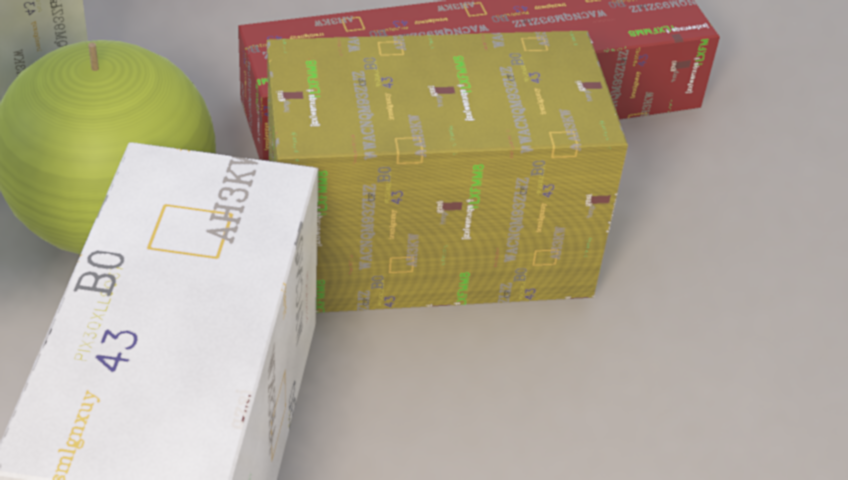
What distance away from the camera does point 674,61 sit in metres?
0.571

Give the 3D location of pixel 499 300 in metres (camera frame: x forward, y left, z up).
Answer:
(0.507, -0.027, -0.022)

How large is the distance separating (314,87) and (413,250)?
0.215ft

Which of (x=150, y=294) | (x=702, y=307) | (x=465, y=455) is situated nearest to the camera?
(x=150, y=294)

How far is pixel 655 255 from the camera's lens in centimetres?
53.1

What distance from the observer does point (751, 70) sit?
2.027 ft

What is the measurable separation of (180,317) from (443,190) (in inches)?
4.33

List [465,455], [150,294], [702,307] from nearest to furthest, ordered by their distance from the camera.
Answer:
[150,294]
[465,455]
[702,307]

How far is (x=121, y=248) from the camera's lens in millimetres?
410

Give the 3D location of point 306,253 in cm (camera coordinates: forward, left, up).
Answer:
(44.3, 3.7, -0.4)

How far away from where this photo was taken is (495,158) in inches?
17.96

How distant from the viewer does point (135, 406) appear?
0.370 meters

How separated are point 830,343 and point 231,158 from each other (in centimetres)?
22.7

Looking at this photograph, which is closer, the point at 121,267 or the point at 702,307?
the point at 121,267

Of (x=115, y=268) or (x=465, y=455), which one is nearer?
(x=115, y=268)

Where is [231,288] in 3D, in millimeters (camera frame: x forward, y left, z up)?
(402, 56, -14)

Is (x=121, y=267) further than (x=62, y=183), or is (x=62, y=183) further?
(x=62, y=183)

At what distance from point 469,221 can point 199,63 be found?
17.8cm

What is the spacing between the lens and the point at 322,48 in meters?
0.485

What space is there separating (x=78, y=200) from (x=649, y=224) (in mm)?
218

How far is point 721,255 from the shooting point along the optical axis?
1.751ft

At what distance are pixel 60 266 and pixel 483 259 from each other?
15.4 centimetres

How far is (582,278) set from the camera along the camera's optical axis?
504mm
